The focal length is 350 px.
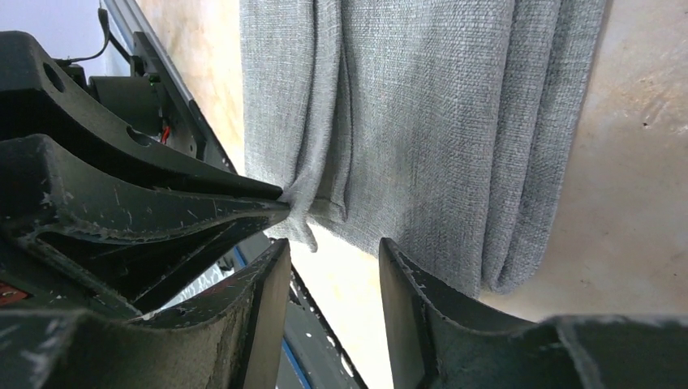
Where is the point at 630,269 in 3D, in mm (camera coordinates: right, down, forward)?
(80, 20, 97)

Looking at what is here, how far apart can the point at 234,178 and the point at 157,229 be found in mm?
54

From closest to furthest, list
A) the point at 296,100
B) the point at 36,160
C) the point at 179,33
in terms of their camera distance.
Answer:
1. the point at 36,160
2. the point at 296,100
3. the point at 179,33

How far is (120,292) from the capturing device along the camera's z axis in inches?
4.78

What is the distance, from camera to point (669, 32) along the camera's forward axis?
8.1cm

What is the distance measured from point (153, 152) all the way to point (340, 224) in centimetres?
9.7

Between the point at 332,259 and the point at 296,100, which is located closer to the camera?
the point at 296,100

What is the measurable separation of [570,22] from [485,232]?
6.7 cm

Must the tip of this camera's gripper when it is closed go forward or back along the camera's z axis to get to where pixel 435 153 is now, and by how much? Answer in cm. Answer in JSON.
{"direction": "back", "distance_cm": 2.2}

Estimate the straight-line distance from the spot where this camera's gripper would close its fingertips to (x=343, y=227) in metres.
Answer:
0.04

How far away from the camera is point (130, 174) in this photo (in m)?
0.11

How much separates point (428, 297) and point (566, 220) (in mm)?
54

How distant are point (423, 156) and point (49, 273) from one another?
4.52 inches

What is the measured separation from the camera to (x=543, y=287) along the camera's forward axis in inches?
4.58

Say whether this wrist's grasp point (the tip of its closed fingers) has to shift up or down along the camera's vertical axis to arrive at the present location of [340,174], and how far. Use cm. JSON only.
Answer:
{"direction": "up", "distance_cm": 3.2}

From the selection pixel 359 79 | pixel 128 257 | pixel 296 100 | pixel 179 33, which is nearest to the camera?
pixel 128 257

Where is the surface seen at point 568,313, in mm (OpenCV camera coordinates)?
(72, 37, 112)

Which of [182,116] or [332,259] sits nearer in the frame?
[332,259]

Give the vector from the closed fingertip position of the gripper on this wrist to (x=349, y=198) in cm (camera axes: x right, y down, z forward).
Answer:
(0.6, -2.0, 2.7)

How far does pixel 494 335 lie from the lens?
0.04 m

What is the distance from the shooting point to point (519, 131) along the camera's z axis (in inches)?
4.23

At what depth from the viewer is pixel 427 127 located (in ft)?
0.42

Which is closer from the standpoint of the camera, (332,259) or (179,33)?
(332,259)

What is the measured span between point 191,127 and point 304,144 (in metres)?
0.19

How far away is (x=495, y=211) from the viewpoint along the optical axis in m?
0.12

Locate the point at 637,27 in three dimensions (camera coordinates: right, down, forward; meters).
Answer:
(0.072, -0.042, 0.085)

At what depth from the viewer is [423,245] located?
0.14 meters
